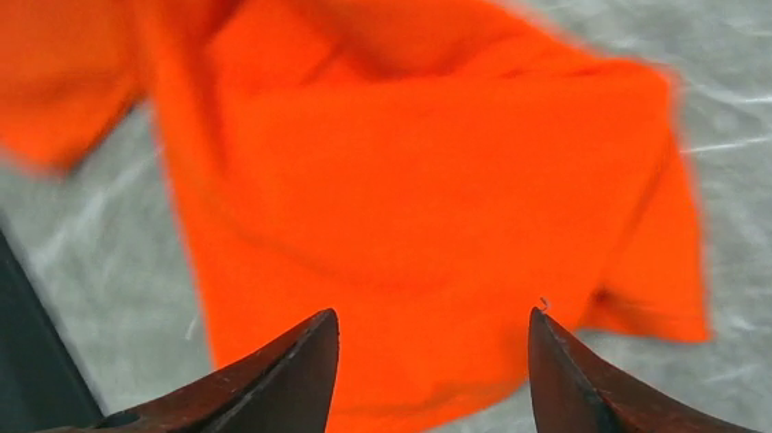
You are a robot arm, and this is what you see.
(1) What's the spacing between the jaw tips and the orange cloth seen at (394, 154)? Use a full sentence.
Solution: The orange cloth sits 5.2 inches from the gripper's fingertips.
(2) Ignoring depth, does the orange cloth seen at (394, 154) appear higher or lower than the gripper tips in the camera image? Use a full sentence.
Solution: In the camera image, the orange cloth seen at (394, 154) appears higher than the gripper tips.
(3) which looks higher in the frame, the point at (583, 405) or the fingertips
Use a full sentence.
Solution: In the frame, the fingertips appear higher than the point at (583, 405).
